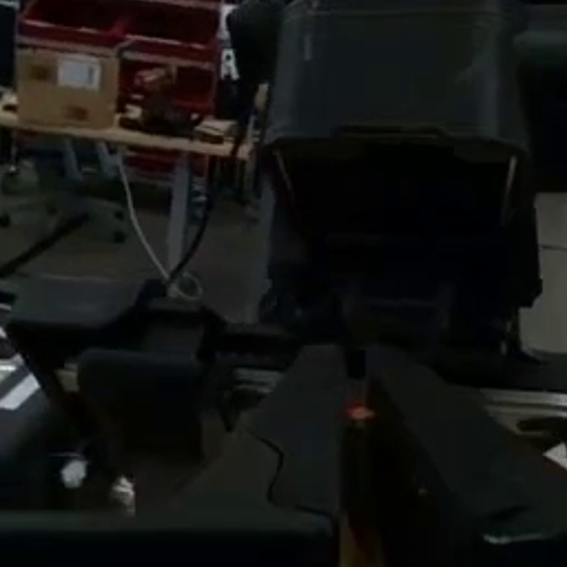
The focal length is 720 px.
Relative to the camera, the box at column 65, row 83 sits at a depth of 273.1 cm.
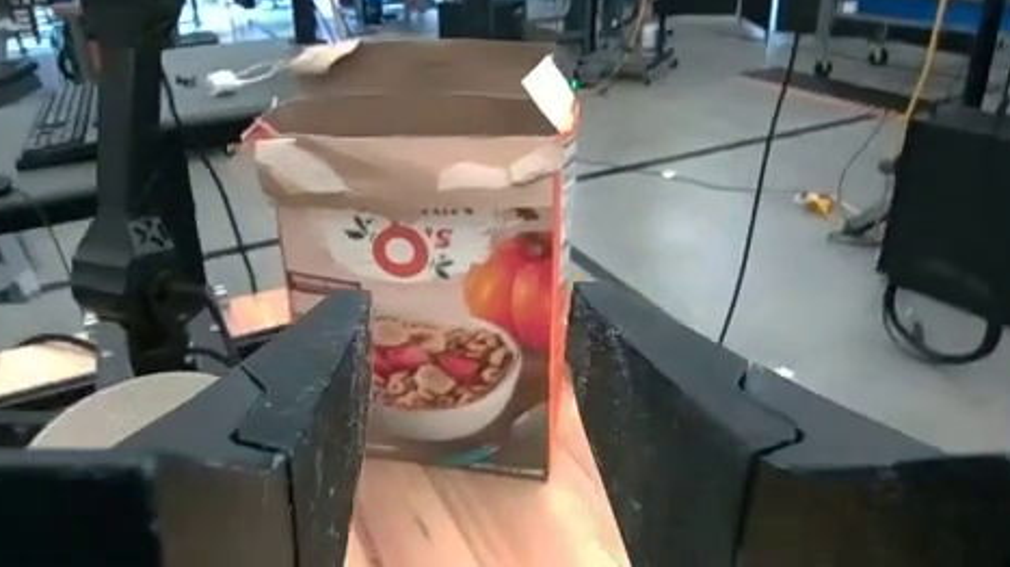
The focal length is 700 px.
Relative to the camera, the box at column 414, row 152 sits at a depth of 42.6 cm.
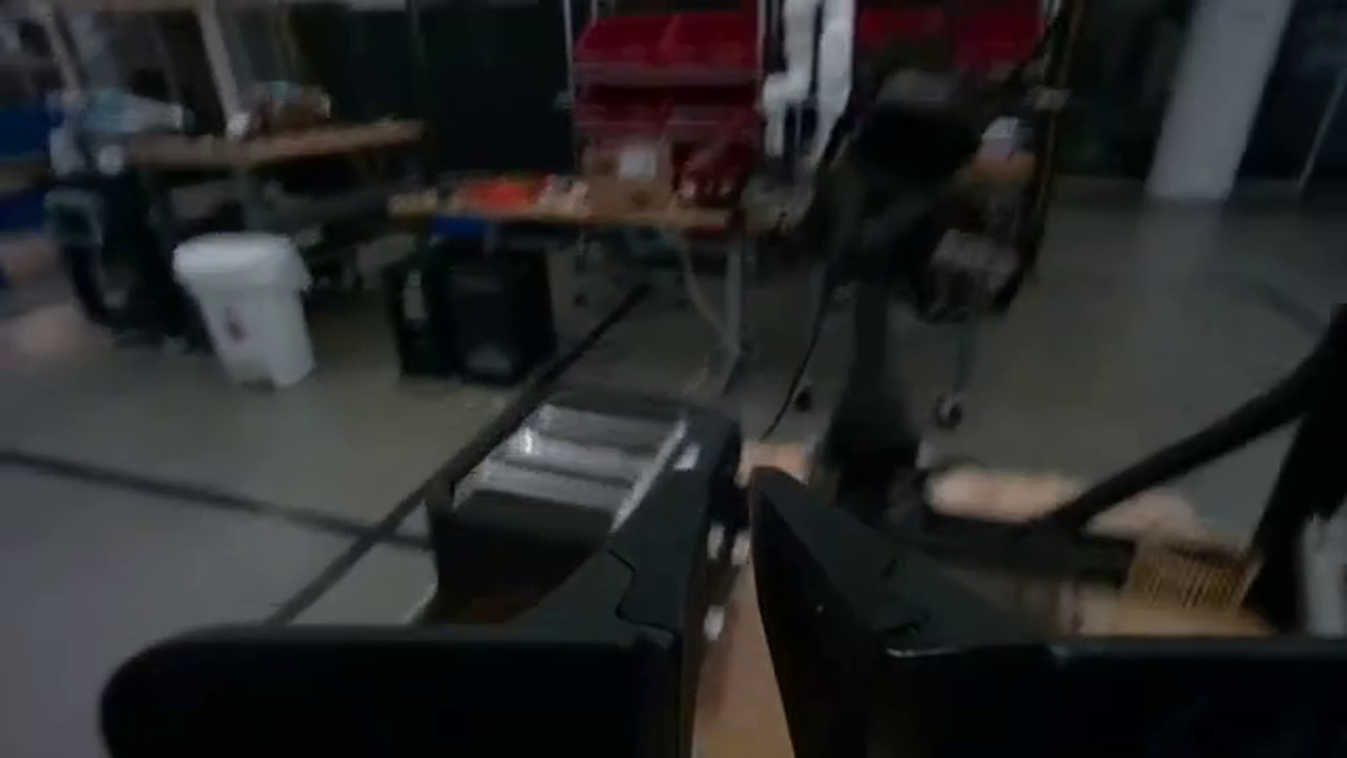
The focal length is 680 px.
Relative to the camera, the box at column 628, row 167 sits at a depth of 287.6 cm.
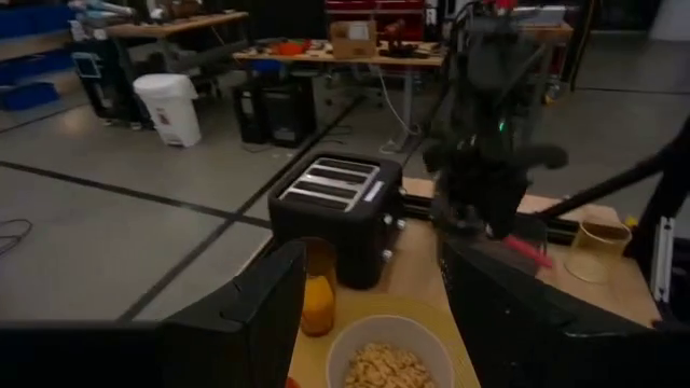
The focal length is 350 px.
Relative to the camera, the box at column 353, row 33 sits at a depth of 283.0 cm.
